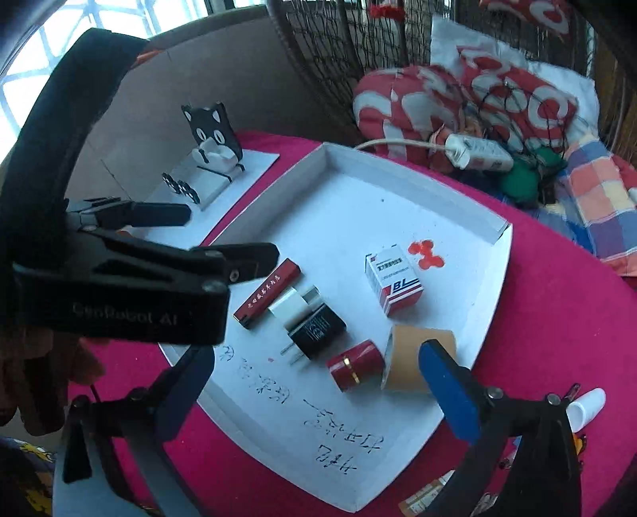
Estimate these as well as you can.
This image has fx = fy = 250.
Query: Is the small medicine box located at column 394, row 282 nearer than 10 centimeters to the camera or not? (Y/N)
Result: N
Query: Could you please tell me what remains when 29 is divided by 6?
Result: 5
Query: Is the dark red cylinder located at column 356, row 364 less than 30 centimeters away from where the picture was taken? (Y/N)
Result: Y
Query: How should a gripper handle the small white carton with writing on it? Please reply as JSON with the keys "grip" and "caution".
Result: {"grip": "close gently on two opposite sides", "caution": "avoid squeezing hard, as the carton could crush"}
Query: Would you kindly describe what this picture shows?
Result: Black gripper jaws reach over a white tray with handwriting on it, holding a small carton, a roll of tape, a charger-like plug and a few red items, on a pink surface with patterned cushions behind.
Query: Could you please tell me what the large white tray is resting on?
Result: A bright pink cloth
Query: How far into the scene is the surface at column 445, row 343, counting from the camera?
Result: 14.7 centimeters
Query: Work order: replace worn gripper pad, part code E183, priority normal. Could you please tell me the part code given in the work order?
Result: E183
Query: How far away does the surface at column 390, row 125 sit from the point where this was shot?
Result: 29.1 centimeters
